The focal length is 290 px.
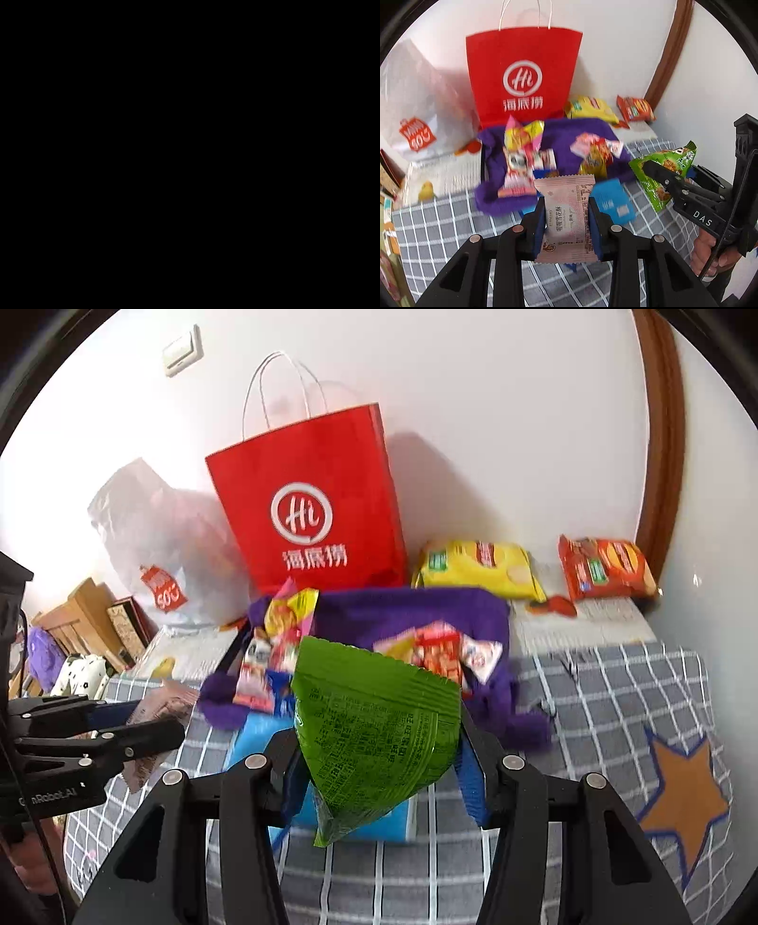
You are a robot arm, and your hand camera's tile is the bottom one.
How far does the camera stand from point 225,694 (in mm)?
312

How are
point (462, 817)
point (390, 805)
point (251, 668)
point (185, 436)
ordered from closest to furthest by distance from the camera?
point (390, 805) → point (462, 817) → point (251, 668) → point (185, 436)

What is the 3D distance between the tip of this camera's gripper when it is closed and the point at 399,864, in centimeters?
15.7

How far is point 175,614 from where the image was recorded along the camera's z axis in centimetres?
41.2

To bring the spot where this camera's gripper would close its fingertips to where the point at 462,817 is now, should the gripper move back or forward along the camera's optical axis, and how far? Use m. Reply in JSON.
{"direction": "forward", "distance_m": 0.072}

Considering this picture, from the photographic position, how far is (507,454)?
351 mm

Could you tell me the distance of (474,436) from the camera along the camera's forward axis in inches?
13.43

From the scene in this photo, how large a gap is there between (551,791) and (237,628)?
0.477m

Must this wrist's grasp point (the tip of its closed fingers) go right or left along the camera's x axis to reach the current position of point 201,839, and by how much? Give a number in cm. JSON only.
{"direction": "left", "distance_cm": 5.4}

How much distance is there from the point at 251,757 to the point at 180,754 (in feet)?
1.011

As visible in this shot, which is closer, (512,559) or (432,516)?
(512,559)

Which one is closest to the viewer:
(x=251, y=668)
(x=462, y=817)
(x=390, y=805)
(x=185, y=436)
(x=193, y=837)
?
(x=193, y=837)

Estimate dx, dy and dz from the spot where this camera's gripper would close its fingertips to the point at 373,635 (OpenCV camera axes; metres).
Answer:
(-0.015, -0.032, 0.245)

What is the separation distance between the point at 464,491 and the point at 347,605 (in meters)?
0.249

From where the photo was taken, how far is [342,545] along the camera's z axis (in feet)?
1.178

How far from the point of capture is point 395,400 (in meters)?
0.315

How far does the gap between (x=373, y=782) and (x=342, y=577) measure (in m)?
0.336

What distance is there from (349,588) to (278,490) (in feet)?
0.544

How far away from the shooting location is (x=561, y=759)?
0.213 meters

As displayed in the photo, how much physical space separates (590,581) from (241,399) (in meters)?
0.599

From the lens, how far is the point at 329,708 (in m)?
0.077

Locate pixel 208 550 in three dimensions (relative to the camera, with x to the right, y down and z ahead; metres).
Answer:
(-0.271, -0.125, 0.379)

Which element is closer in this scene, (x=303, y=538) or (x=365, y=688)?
(x=365, y=688)

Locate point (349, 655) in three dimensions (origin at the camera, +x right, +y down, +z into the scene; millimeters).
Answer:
(-10, 7, 82)

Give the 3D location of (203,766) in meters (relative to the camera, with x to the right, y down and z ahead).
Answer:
(-0.205, 0.152, 0.260)

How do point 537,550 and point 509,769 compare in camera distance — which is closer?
point 509,769

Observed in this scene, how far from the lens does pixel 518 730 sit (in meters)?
0.221
